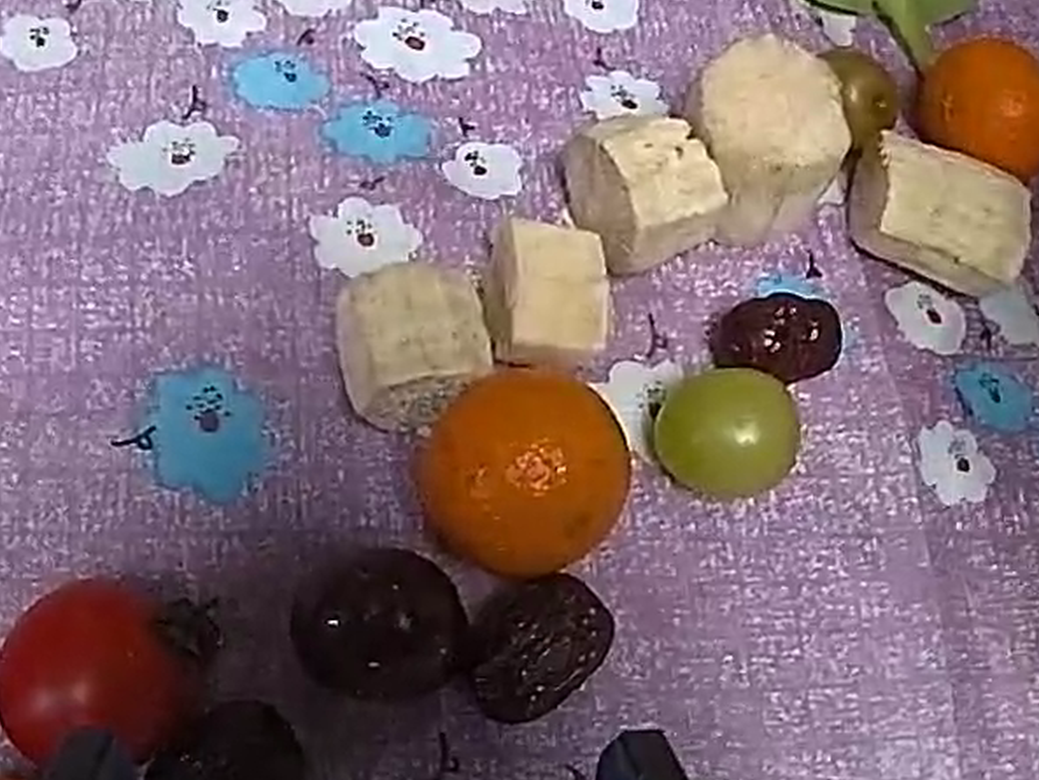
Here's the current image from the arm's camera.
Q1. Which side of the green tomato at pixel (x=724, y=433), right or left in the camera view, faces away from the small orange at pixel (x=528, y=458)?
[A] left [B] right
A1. B

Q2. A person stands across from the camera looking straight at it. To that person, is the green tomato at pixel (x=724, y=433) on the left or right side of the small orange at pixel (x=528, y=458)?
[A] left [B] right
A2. A

